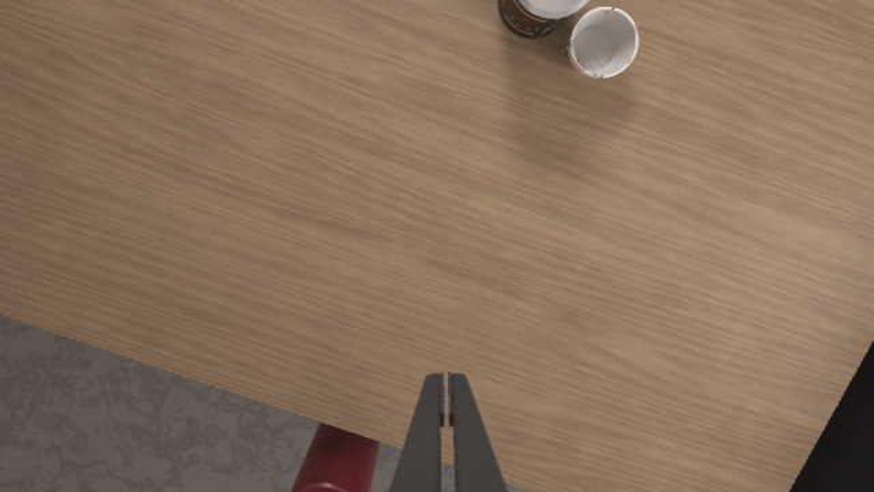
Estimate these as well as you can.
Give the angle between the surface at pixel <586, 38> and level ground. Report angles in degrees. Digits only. 1
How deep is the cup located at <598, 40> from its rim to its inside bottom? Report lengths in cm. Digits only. 3.9
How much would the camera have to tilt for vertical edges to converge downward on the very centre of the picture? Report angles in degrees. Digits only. 12
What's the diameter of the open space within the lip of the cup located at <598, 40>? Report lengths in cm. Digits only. 5.5
